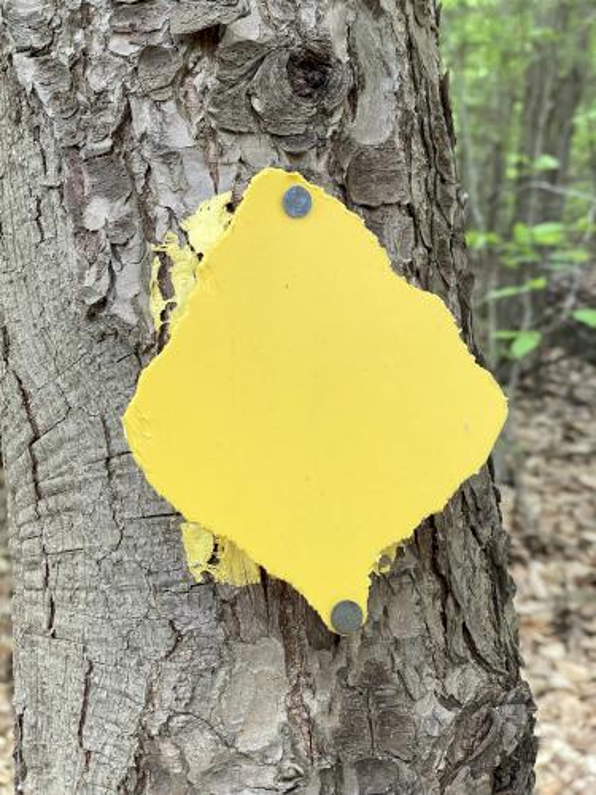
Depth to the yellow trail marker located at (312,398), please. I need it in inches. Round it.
15in
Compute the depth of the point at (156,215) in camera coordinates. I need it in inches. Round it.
15in
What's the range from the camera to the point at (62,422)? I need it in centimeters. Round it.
39cm
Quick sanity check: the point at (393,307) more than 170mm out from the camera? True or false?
true
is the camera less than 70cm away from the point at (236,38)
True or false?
true
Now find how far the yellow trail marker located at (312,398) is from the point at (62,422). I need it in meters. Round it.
0.08m
